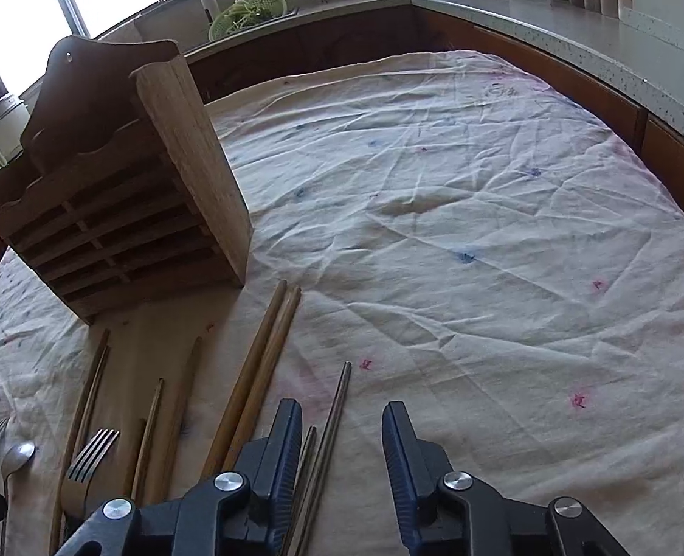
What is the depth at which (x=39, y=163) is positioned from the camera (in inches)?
5.75

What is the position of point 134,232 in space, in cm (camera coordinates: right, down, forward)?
(-11.7, -2.8, 18.8)

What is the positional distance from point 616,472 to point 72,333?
0.362 meters

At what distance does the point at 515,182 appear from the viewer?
227mm

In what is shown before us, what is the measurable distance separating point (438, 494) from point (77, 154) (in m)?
0.223

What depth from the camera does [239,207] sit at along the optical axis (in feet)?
0.795

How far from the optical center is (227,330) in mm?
204

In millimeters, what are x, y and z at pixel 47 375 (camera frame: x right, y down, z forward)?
(-236, 71, 223)

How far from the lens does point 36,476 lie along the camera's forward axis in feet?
0.525

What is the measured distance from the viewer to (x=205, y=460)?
15.1 centimetres

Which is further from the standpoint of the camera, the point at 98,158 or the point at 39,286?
the point at 39,286

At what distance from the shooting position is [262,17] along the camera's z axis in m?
1.095

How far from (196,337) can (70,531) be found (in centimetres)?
14.3

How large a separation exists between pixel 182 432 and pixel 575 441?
18.0cm

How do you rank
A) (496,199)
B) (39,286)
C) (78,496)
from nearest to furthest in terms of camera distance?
(78,496)
(496,199)
(39,286)

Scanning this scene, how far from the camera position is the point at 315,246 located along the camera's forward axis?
0.233m

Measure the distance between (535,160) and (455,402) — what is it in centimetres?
19.4

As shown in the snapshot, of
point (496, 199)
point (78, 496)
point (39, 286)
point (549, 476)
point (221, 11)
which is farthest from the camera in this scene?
point (221, 11)

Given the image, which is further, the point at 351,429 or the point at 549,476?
the point at 351,429

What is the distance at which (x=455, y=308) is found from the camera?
0.572 feet

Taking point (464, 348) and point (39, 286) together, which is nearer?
point (464, 348)

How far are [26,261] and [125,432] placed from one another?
0.461 feet

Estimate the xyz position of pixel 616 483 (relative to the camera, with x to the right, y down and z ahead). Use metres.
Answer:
(0.105, 0.074, 0.097)
